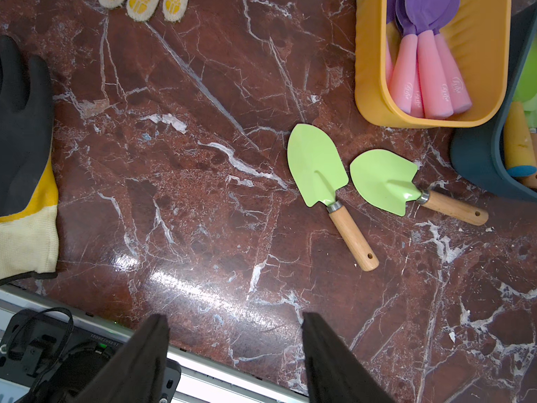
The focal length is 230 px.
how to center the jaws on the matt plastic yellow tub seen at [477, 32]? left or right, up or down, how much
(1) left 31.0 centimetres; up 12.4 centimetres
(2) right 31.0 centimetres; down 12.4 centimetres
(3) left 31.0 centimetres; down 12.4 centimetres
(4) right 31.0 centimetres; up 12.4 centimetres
4
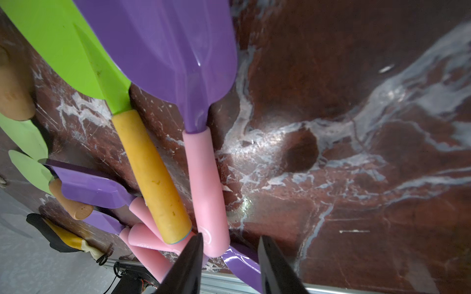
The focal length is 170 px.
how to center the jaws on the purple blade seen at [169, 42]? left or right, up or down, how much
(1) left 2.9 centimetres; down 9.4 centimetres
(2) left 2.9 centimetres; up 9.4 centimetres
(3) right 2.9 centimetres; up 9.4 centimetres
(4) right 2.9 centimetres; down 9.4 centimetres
2
